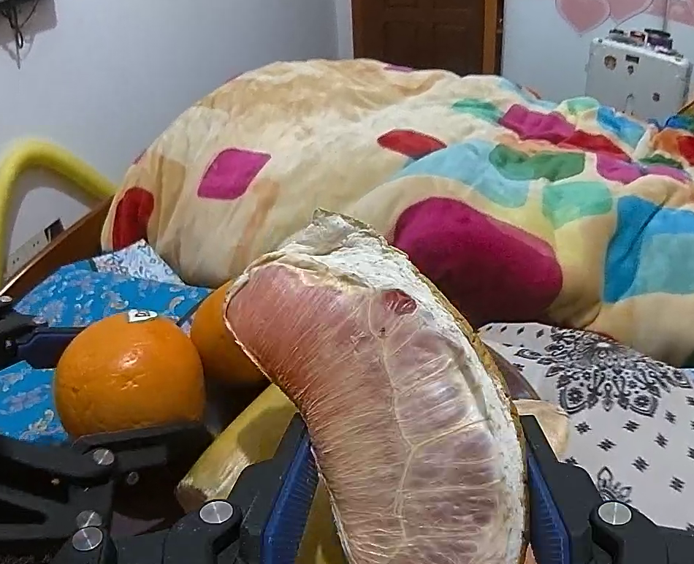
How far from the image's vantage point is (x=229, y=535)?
0.070 m

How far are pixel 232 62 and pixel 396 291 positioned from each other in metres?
1.985

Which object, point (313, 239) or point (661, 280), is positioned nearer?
point (313, 239)

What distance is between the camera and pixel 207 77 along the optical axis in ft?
5.424

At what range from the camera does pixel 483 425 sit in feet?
0.293

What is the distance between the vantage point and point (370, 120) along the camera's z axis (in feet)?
2.168

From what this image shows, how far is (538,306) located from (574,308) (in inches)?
1.51

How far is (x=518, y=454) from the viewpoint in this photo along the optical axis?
89mm

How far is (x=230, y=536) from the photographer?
7.0 centimetres

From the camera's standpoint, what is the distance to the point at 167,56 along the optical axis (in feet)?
4.676

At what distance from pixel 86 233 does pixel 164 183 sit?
17.5cm

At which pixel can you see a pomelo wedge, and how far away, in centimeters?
[402,417], 9.4 centimeters

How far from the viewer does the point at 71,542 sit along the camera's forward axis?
6.2cm

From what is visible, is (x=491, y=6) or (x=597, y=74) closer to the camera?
(x=597, y=74)

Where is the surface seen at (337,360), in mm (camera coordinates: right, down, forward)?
(-2, 17, 100)

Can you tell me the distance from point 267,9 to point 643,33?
1.624 m

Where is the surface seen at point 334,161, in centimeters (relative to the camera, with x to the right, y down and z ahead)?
(-1.6, -13.9, 51.4)

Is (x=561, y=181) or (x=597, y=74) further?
(x=597, y=74)
